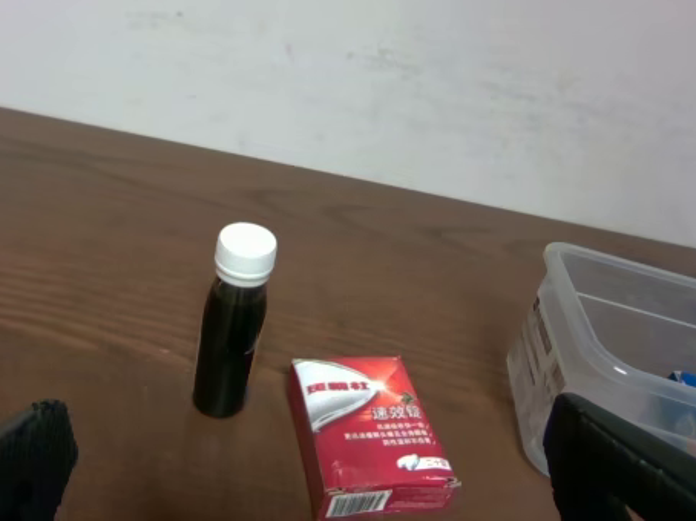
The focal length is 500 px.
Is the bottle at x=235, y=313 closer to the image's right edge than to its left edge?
No.

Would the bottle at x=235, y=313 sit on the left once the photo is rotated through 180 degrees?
No.

